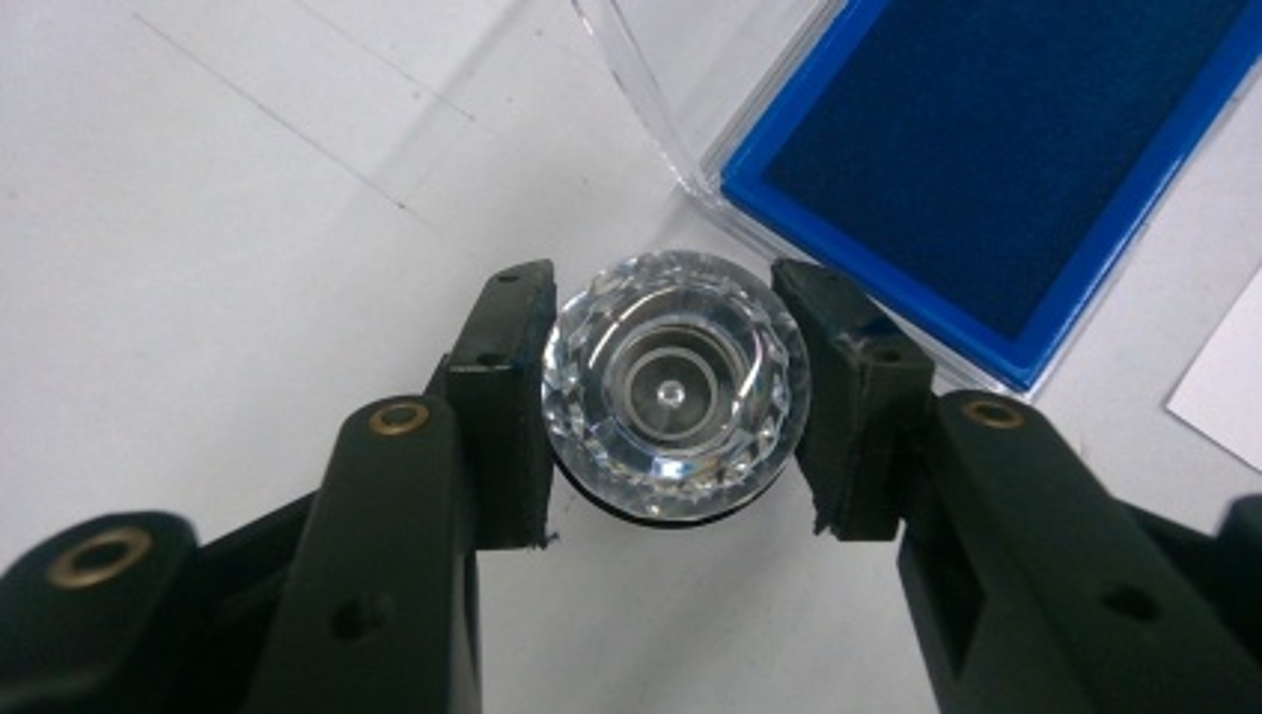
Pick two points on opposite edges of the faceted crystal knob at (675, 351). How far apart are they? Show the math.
Real span ≈ 3.8 cm
Endpoints: (675, 254), (675, 522)
Apparent span = 522 − 254 = 268 px
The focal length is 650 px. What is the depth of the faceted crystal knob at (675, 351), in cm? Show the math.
Distance from the camera = focal length × real span / apparent span = 650 × 3.8 / 268 = 9.2 cm
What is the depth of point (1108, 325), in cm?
15.2
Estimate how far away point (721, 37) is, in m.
0.170
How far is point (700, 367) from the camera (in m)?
0.093
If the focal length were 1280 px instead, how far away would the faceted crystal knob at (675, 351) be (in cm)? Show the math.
Distance from the camera = focal length × real span / apparent span = 1280 × 3.8 / 268 = 18.1 cm
